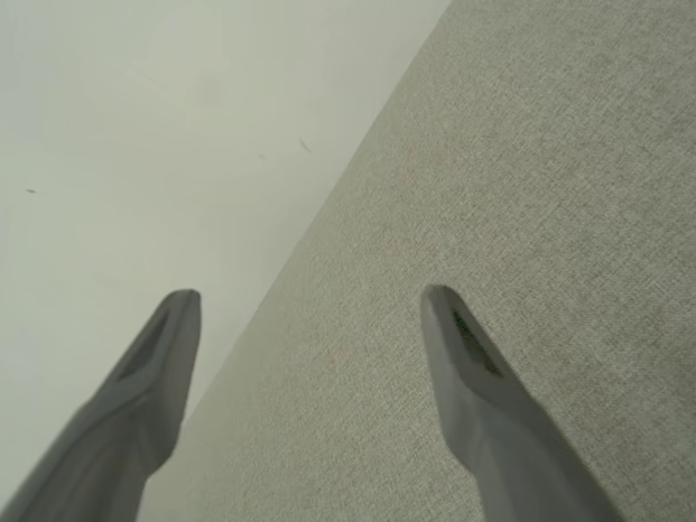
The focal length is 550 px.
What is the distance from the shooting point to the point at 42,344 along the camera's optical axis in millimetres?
713

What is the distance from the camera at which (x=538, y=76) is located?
0.820ft

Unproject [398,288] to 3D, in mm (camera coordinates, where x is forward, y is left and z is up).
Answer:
(279, -26, -14)

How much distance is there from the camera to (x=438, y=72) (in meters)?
0.350

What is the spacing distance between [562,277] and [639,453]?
65 mm

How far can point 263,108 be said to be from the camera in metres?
0.580

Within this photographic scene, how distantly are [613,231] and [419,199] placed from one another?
0.126 metres

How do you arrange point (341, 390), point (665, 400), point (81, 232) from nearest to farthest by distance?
point (665, 400) < point (341, 390) < point (81, 232)

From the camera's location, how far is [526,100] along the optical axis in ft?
0.820

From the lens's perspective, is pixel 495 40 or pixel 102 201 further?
pixel 102 201

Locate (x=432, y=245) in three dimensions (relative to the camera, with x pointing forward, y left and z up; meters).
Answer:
(0.269, -0.041, 0.007)

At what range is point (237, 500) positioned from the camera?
35.7 cm

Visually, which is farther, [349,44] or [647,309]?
[349,44]

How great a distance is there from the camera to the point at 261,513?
0.318 meters

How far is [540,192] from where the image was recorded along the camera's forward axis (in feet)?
0.720

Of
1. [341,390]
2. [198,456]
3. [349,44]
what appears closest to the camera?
[341,390]

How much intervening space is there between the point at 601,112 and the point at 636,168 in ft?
0.108

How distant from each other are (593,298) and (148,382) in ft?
0.485

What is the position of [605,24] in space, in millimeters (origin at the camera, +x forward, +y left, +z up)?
(225, -103, 95)

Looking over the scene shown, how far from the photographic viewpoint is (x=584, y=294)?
0.185 meters

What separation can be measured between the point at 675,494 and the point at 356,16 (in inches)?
19.95

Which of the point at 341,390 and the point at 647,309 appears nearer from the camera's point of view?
the point at 647,309

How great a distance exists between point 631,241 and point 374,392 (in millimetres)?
135
